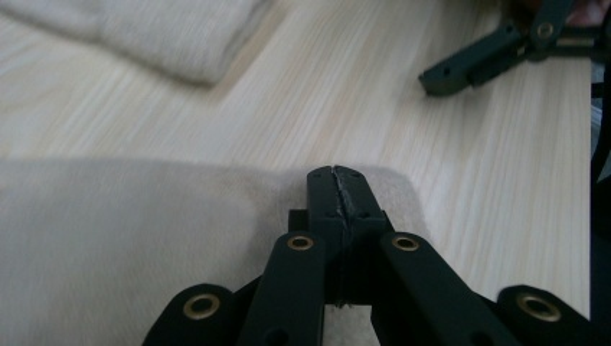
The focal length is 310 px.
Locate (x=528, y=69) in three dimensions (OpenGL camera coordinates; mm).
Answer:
(133, 61, -183)

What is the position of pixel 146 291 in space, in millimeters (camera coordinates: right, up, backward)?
(-52, -39, -101)

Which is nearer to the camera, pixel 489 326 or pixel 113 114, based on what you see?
pixel 489 326

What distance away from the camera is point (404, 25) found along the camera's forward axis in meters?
0.178

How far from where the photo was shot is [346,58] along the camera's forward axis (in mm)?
159

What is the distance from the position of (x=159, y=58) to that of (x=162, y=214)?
0.072 m

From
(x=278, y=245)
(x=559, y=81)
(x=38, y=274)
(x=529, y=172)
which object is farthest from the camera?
(x=559, y=81)

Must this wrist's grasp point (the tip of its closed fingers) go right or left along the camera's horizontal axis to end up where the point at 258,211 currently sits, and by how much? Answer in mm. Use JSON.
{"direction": "left", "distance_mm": 28}

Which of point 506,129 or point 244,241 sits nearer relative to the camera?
point 244,241

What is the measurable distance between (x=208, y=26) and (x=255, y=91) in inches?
1.67

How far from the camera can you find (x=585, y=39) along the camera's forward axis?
0.407 feet

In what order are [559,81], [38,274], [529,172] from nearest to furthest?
[38,274] → [529,172] → [559,81]

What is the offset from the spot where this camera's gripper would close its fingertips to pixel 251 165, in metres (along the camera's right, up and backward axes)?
(-0.032, 0.010, -0.013)

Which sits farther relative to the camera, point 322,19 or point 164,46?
point 322,19

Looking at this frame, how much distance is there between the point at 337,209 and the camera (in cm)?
8.4

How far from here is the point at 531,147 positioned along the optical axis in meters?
0.159

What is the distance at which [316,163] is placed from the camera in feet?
0.432

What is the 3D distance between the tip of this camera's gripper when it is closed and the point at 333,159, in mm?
25

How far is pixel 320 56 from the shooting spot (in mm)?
156

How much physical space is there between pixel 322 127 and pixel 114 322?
0.104 m

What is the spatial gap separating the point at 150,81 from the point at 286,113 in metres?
0.059

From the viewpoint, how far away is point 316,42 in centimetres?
15.9

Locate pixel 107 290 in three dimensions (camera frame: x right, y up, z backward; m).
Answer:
(-0.063, -0.038, -0.099)

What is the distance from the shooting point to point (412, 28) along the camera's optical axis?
0.585 feet

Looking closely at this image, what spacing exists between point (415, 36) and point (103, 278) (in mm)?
186

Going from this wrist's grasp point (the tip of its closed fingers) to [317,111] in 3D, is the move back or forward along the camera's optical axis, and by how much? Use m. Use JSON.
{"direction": "forward", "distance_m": 0.030}

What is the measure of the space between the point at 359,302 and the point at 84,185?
10.2cm
